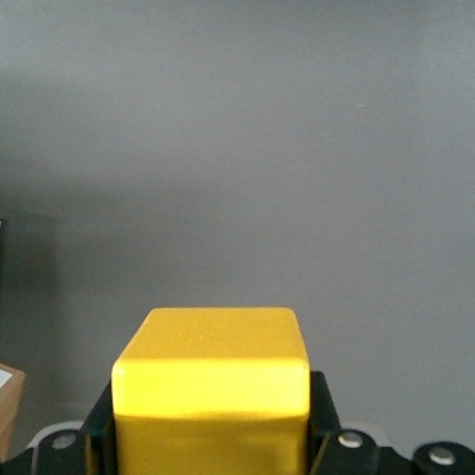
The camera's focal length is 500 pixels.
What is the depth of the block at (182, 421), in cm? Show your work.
Real size ≈ 4.6 cm
Edge pixels: (115, 421), (306, 421)
Apparent size = 306 - 115 = 191 px
Depth = focal length × real size / apparent size = 500 × 4.6 / 191 = 12.0 cm
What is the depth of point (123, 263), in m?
0.577
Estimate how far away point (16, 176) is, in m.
0.557
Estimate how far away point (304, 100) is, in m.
0.502
